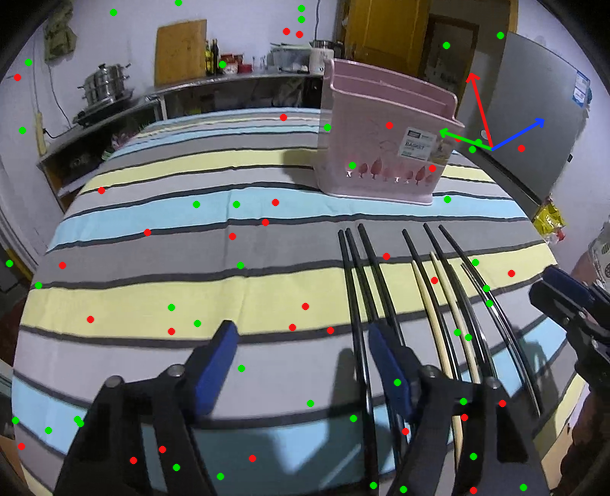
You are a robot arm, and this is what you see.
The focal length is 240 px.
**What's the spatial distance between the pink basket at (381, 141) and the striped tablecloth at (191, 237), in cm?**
19.3 centimeters

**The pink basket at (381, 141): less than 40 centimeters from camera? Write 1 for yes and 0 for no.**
1

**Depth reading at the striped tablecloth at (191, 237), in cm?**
18.3 centimeters

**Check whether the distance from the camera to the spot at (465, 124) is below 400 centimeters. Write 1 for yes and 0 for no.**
1

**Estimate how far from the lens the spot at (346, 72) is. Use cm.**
20.1 centimeters

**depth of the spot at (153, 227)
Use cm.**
18.5 centimeters

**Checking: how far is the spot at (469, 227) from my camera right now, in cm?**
23.0 centimeters

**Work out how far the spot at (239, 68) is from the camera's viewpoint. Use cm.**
104.6 centimeters

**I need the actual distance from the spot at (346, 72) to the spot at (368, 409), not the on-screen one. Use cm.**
31.6 centimeters

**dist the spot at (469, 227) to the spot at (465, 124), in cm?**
299.3 centimeters

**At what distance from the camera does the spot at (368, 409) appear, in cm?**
11.4 centimeters

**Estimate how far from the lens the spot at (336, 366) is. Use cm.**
13.0 centimeters

